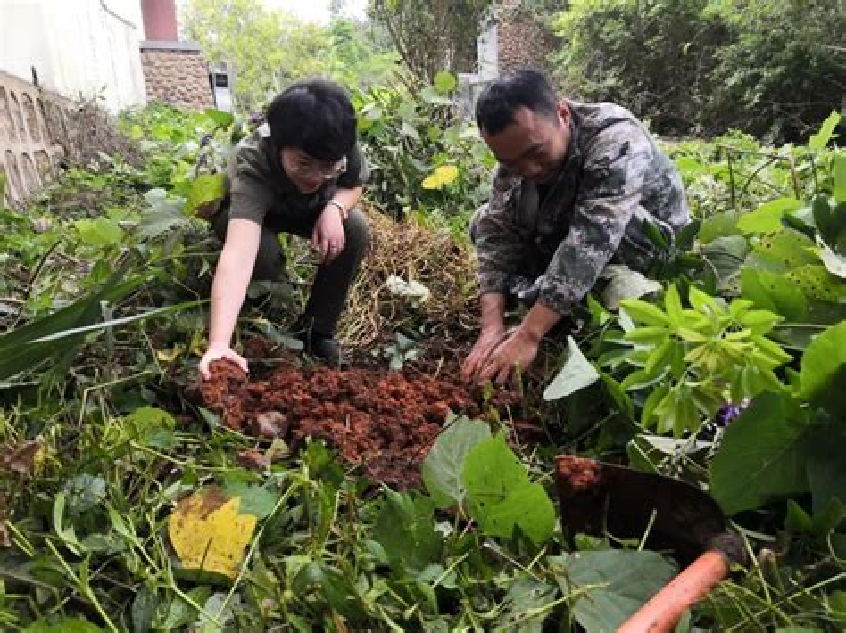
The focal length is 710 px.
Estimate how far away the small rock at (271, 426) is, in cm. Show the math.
Edges: (252, 425), (287, 425)
Real size ≈ 6.1 cm
Size in pixels = 287 - 252 = 35 px
Distance = focal length * real size / size in pixels = 710 * 6.1 / 35 = 123.7 cm
